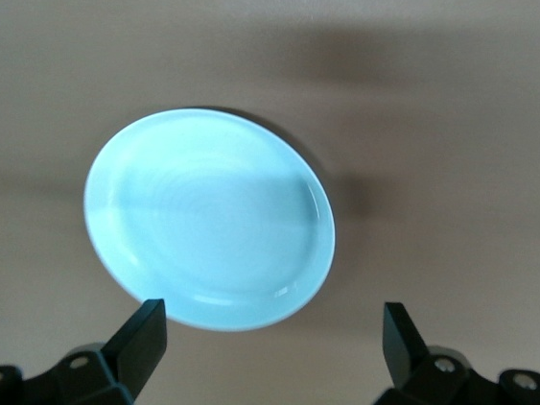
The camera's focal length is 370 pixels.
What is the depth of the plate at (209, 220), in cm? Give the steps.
True size ~ 18.8 cm
Edges: (97, 157), (323, 280)
Size in pixels = sqrt((323 - 97)**2 + (280 - 157)**2) = 257 px
Distance = focal length * true size / size in pixels = 370 * 18.8 / 257 = 27.1 cm
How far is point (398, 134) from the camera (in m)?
0.245
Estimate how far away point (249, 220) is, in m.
0.280
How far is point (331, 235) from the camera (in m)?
0.266
